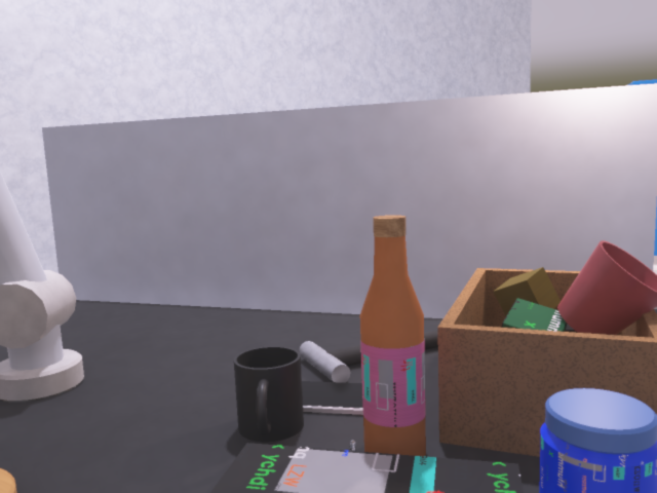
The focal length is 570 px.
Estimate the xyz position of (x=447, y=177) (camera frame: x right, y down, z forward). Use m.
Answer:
(0.214, -0.125, 1.035)

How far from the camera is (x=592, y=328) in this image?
1.935 feet

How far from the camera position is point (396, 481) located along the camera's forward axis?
0.469 meters

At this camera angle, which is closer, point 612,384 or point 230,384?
point 612,384

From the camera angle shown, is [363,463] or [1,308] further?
[1,308]

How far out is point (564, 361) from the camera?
0.521 metres

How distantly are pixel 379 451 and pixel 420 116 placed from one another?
664mm

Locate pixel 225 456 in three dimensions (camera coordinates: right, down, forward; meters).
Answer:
(-0.102, 0.207, 0.567)

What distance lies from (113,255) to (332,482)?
977mm

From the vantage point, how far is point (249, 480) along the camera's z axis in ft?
1.573

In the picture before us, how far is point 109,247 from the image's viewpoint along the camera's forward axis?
4.264 feet

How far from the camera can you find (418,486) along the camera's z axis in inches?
18.14

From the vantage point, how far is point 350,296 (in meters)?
1.131

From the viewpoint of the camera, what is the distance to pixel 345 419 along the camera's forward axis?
63.6 centimetres

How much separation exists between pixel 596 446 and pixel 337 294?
824 millimetres

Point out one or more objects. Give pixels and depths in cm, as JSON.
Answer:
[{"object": "mug", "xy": [275, 389], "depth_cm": 58.6}, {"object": "cup", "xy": [609, 292], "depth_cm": 56.9}, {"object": "bottle", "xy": [392, 349], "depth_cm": 51.7}, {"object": "jar", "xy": [597, 444], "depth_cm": 32.7}]

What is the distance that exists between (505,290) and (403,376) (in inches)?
9.69

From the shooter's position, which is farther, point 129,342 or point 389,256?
point 129,342
